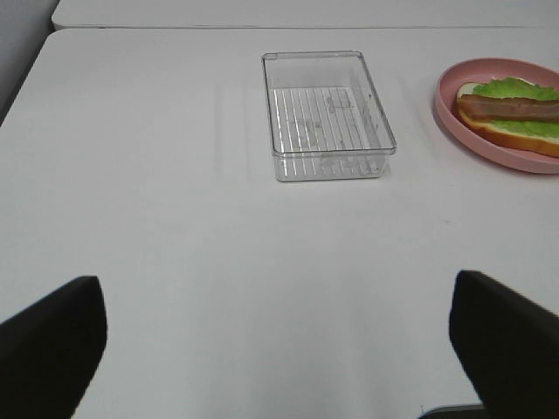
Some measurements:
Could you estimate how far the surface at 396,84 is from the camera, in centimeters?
60.5

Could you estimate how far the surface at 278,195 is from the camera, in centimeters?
46.8

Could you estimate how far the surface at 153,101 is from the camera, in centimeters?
56.5

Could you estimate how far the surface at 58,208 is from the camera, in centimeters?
44.7

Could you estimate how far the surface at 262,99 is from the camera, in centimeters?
57.5

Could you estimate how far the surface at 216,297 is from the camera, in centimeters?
38.7

